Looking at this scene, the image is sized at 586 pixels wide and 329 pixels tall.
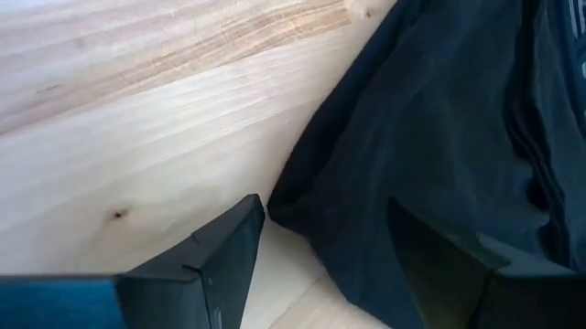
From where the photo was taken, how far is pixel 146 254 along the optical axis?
3.55 inches

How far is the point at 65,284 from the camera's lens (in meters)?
0.034

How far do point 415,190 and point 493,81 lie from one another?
0.389 ft

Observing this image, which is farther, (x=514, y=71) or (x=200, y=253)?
(x=514, y=71)

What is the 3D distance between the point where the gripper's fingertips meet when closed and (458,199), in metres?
0.107

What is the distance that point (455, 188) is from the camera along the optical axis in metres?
0.171

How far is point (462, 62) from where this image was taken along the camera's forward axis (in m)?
0.192

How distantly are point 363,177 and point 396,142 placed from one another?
0.032m

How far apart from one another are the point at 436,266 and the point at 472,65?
175mm

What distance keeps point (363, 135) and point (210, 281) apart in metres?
0.105

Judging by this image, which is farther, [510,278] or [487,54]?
[487,54]

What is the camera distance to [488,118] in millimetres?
202

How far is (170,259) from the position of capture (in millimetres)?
62

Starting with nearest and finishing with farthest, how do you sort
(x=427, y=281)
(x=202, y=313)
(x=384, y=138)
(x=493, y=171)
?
(x=202, y=313)
(x=427, y=281)
(x=384, y=138)
(x=493, y=171)

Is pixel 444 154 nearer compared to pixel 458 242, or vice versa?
pixel 458 242

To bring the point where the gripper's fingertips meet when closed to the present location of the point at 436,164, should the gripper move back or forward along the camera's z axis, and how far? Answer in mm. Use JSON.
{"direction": "forward", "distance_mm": 57}

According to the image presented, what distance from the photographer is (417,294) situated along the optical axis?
84mm

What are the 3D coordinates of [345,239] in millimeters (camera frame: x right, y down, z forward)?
(24, 33, 133)

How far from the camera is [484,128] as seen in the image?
0.199 meters

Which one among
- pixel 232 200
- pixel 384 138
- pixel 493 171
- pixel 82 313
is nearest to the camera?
pixel 82 313

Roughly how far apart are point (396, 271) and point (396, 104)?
0.277ft

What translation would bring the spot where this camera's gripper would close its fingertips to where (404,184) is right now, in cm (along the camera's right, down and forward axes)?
(4.9, -0.9, 4.6)

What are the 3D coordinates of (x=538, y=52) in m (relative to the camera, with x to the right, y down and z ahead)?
(0.192, -0.088, 0.227)

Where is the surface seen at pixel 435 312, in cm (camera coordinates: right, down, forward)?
(3.7, 3.8, 7.6)

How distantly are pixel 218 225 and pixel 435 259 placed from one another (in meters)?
0.057

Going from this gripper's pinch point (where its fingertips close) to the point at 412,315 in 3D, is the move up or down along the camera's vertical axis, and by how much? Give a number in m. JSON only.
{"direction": "down", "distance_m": 0.056}

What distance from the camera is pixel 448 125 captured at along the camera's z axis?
0.176 metres
